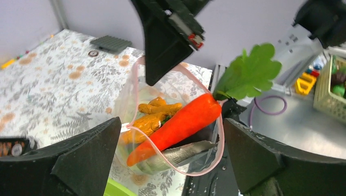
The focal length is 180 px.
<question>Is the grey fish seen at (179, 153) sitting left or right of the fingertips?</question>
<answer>right</answer>
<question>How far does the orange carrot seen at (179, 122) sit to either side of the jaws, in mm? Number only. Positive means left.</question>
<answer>-10</answer>
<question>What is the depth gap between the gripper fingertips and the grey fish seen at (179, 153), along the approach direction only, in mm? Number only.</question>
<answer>25</answer>
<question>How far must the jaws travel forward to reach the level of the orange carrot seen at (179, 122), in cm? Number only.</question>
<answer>5.0</answer>
